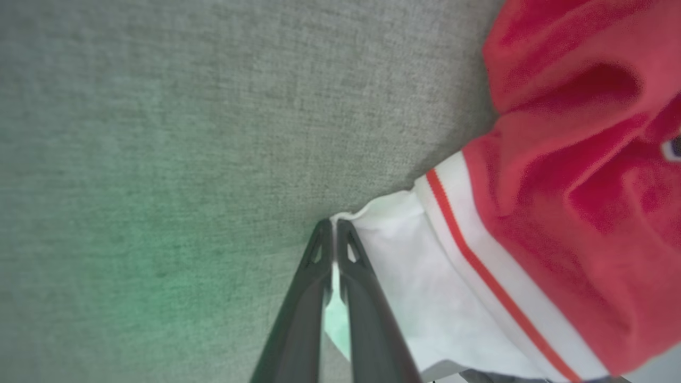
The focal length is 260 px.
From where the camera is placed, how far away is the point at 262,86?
67 millimetres

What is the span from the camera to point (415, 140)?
0.088 m

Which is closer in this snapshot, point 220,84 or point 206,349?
point 220,84

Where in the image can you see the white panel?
[415, 297]

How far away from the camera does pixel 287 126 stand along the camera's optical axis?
0.072 metres

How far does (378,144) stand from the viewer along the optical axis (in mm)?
84

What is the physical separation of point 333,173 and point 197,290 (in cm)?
5.9

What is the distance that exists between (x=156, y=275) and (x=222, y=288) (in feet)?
0.066

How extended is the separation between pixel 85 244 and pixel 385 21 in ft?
0.333

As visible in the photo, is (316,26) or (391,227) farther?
(391,227)

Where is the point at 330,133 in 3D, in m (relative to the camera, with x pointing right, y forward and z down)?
(-0.003, 0.077, -0.015)

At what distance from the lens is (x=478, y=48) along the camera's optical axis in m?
0.083

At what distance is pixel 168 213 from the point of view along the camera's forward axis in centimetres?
7.1

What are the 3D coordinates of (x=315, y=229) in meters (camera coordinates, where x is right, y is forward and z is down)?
(-0.008, 0.086, 0.015)

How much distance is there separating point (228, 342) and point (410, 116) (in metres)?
0.107

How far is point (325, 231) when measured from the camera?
0.085 m

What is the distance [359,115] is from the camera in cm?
7.8
